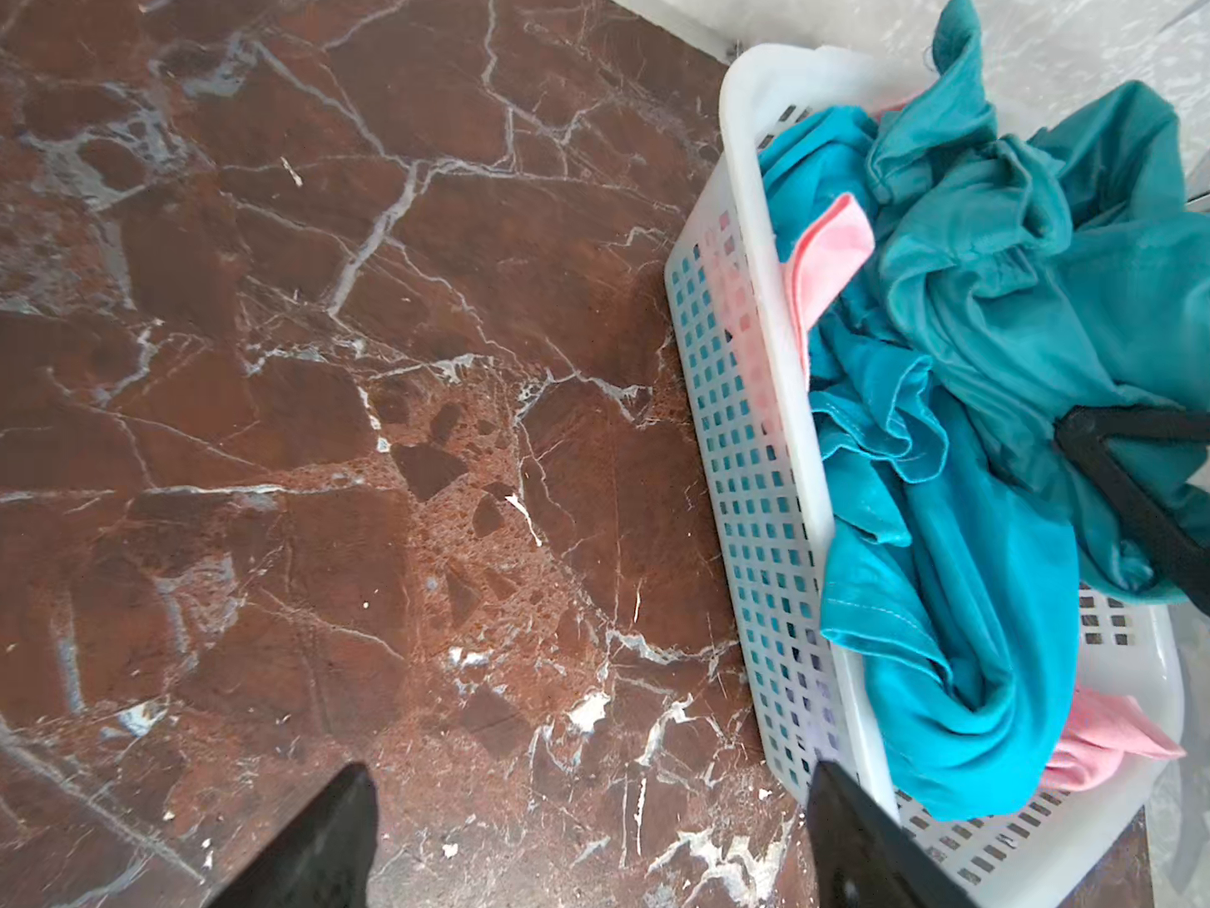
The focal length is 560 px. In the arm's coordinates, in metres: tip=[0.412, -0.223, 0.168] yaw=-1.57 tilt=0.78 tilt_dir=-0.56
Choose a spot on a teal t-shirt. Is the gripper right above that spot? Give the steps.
Teal t-shirt: at (986, 325)
Spot straight below the gripper: (406, 669)
Offset right in the image ≈ 0.186 m
Offset up in the image ≈ 0.124 m
Image right, in the arm's axes = (cos(yaw), sin(yaw)) = (cos(-1.57), sin(-1.57)) = (0.001, -1.000)
Image up, in the arm's axes = (-sin(yaw), cos(yaw)) = (1.000, 0.001)
Move = offset right × image right + offset up × image up = 0.186 × (0.001, -1.000) + 0.124 × (1.000, 0.001) = (0.124, -0.186) m
Target = tip + move = (0.412, -0.223) + (0.124, -0.186) = (0.536, -0.409) m
Distance to move = √(0.124² + (-0.186)²) = 0.224 m
Lined up (within 0.02 m)? 0.224 ≥ 0.02, so no
